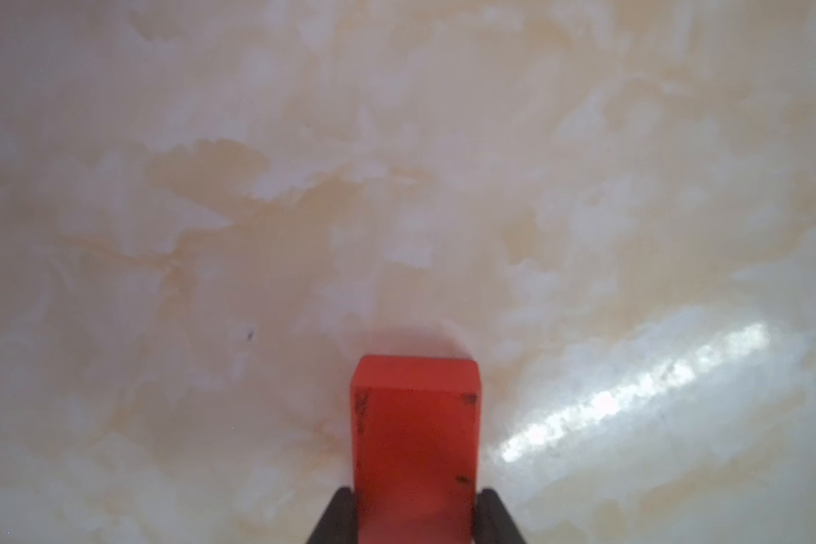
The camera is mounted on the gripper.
The red block at (414, 470) lies roughly 1.4 cm from the fingertips.
